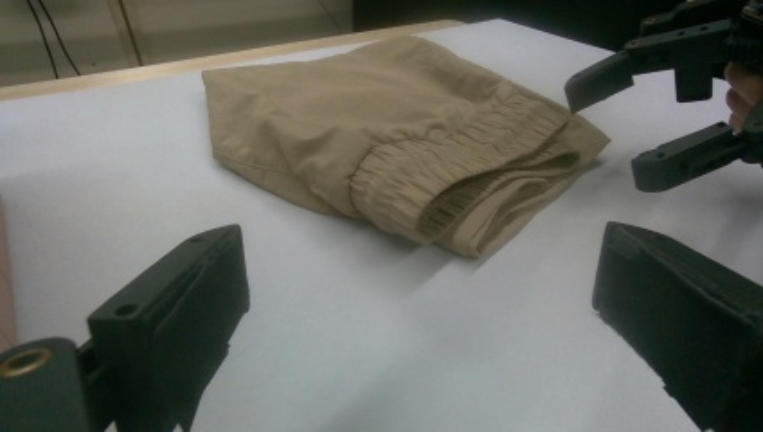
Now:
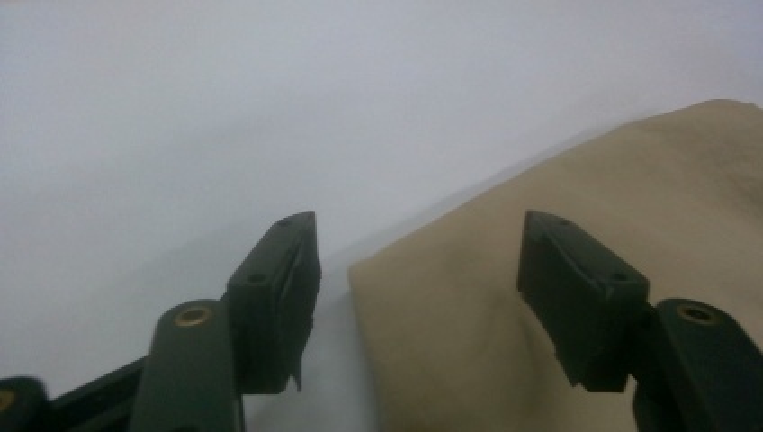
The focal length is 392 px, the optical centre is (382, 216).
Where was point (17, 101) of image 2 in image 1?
[101, 119]
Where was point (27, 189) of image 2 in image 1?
[108, 142]
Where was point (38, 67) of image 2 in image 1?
[109, 109]
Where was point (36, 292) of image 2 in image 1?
[114, 167]
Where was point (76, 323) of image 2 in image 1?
[130, 174]
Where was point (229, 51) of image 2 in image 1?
[200, 95]
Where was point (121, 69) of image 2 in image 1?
[147, 105]
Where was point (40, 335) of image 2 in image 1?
[116, 177]
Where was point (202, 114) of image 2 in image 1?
[186, 115]
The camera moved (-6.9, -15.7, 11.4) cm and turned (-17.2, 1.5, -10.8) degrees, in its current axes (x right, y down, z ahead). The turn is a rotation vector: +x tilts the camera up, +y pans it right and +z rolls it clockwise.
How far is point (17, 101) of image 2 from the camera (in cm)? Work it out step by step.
Same point in image 1: (101, 119)
Lens distortion: small
With the camera's turn undone = (101, 119) rotated by (17.2, -1.5, 10.8) degrees = (78, -89)
Disparity in y = -89 − 101 = -190 px
Pixels from centre = -89 − 216 = -305 px
Depth = (focal length × move down − pixels from centre × move ahead) / disparity = (392 × (-15.7) − (-305) × 11.4) / (-190) = (-6154.4 − (-3477)) / (-190) = -2677.4 / (-190) = 14.1 cm
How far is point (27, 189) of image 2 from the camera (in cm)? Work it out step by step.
Same point in image 1: (108, 142)
Lens distortion: small
With the camera's turn undone = (108, 142) rotated by (17.2, -1.5, 10.8) degrees = (87, -57)
Disparity in y = -57 − 189 = -246 px
Pixels from centre = -57 − 216 = -273 px
Depth = (focal length × move down − pixels from centre × move ahead) / disparity = (392 × (-15.7) − (-273) × 11.4) / (-246) = (-6154.4 − (-3112.2)) / (-246) = -3042.2 / (-246) = 12.4 cm
